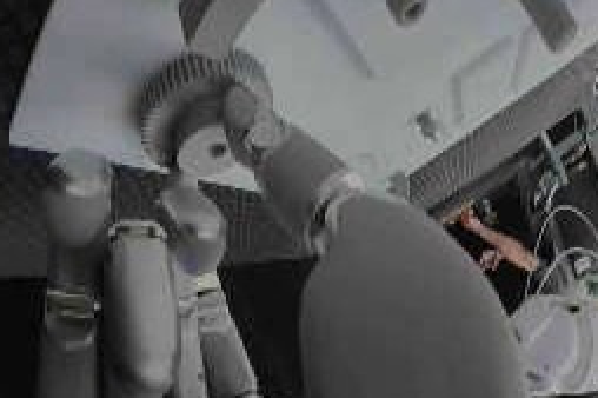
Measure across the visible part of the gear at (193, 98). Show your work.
Physical span: about 5.2 cm
Opposite edges: (142, 133), (253, 58)
Span in the image = sqrt((253 - 142)^2 + (133 - 58)^2) = 134 px
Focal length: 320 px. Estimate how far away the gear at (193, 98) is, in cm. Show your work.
Distance = focal length * physical span / span in the image = 320 * 5.2 / 134 = 12.4 cm
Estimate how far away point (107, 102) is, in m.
0.117
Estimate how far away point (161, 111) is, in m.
0.117
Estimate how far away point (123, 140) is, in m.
0.141
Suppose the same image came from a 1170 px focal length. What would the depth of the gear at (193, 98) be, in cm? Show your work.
Distance = focal length * physical span / span in the image = 1170 * 5.2 / 134 = 45.4 cm
